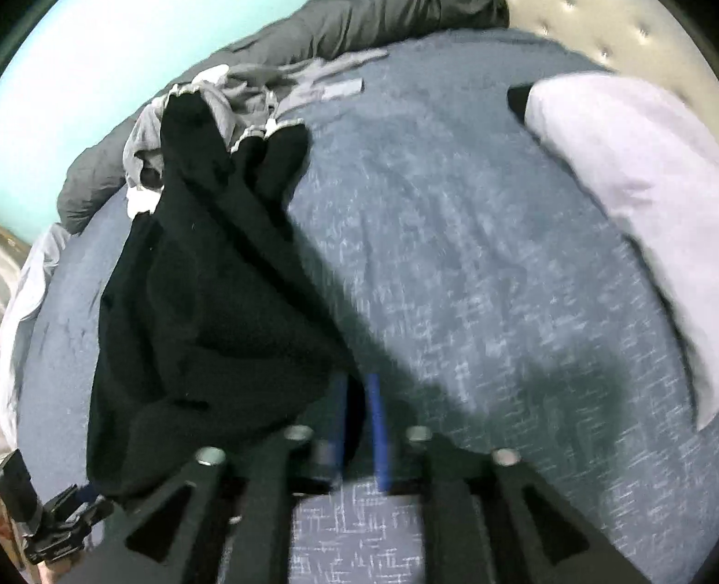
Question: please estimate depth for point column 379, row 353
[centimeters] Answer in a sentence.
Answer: Relative to the camera, point column 379, row 353 sits at a depth of 18.4 cm.

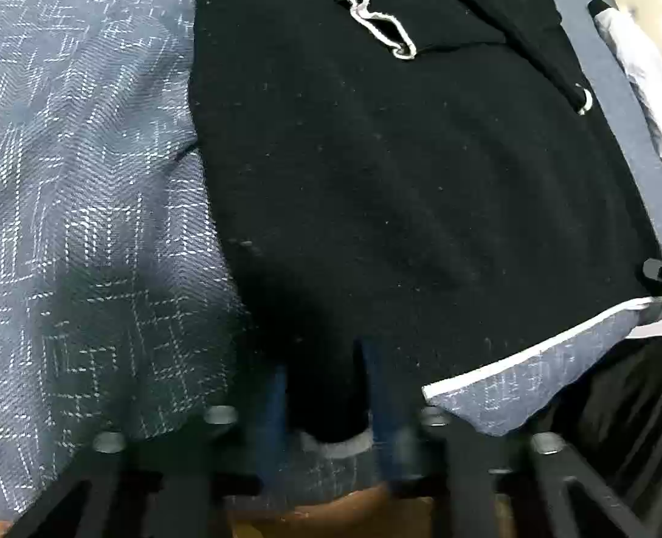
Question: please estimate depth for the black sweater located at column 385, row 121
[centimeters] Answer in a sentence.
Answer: Relative to the camera, the black sweater located at column 385, row 121 sits at a depth of 15.4 cm.

